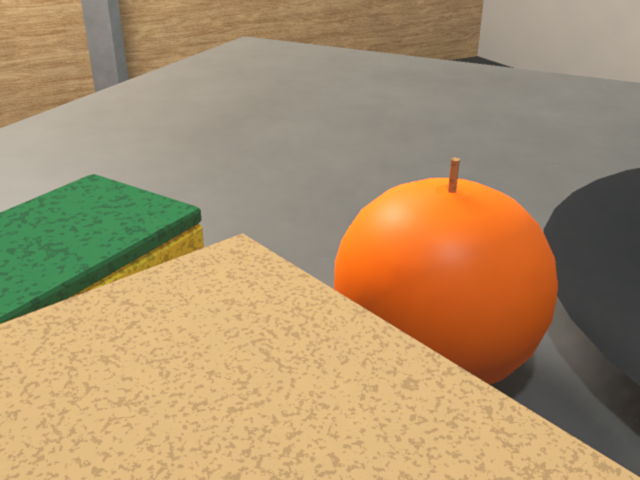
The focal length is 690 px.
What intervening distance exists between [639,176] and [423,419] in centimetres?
23.5

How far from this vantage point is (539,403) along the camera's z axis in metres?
0.217

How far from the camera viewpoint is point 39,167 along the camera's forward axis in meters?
0.381

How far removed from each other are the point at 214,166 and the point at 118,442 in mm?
257

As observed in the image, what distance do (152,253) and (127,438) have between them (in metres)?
0.104

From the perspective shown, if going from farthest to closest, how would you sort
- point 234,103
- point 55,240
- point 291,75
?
point 291,75 → point 234,103 → point 55,240

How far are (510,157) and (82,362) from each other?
0.297 meters

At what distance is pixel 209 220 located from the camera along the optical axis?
0.326m

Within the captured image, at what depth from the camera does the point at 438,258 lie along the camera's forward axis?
18.7cm

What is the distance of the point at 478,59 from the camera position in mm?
3300

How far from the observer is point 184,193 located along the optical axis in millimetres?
352

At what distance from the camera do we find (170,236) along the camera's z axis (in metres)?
0.241

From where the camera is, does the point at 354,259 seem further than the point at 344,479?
Yes

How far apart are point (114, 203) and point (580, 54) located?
9.573ft

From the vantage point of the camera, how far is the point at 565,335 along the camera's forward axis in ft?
0.813

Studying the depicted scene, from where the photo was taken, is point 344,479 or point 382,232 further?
point 382,232

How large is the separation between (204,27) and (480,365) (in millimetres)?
2616

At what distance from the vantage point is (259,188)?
35.8 cm

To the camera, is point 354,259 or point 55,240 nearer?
point 354,259

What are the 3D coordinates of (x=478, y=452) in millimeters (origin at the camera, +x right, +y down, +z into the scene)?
(32, 43, 139)

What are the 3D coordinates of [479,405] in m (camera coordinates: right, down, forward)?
(0.035, 0.036, 0.151)

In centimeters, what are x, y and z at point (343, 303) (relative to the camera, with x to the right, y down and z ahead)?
(0.6, 1.7, 18.5)

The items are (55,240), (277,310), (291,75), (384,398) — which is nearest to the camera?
(384,398)
